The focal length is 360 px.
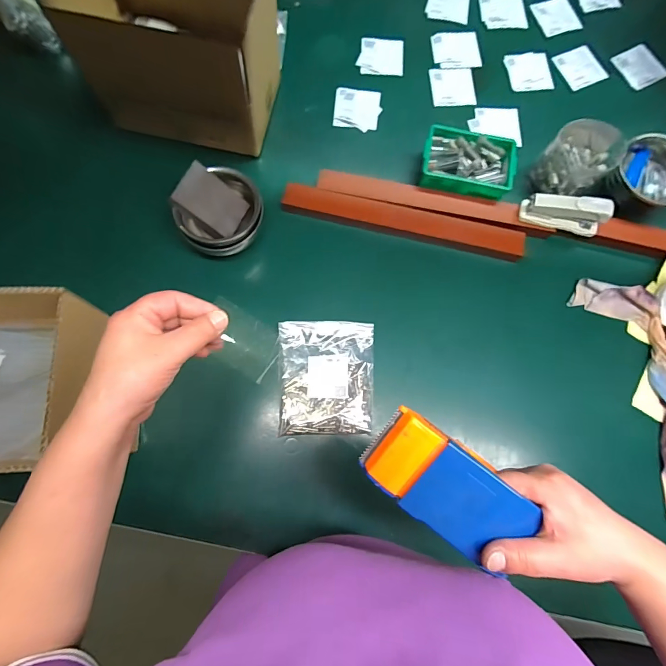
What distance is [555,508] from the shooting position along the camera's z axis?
0.248 metres

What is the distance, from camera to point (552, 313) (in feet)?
2.019

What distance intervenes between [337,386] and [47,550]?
0.370m

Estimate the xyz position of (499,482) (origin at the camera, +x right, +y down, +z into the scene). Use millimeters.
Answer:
(115, 105, 252)

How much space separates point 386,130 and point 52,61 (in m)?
0.637

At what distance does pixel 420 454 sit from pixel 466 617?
0.097m

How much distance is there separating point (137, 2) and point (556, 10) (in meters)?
0.786

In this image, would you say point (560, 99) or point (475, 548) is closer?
point (475, 548)

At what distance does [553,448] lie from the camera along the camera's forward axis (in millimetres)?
582

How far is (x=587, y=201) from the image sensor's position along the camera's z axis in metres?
0.574

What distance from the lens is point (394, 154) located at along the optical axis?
2.153 feet

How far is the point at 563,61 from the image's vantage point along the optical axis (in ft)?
2.422

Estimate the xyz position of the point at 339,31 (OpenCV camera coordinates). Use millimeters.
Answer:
(9, -581, 722)

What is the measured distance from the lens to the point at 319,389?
529mm

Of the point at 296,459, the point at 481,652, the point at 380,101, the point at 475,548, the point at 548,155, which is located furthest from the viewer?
the point at 380,101

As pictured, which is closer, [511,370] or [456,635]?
[456,635]

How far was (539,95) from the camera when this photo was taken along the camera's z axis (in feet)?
2.375

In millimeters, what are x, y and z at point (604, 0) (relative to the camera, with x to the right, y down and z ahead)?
(543, -668, 786)

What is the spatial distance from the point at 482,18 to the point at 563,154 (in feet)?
1.247

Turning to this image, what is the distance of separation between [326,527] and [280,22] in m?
0.886

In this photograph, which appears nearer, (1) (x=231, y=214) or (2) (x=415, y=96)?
(1) (x=231, y=214)

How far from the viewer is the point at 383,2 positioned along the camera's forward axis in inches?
29.36

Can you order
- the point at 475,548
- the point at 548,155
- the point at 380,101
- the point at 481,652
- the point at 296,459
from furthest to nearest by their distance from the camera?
the point at 380,101
the point at 548,155
the point at 296,459
the point at 475,548
the point at 481,652
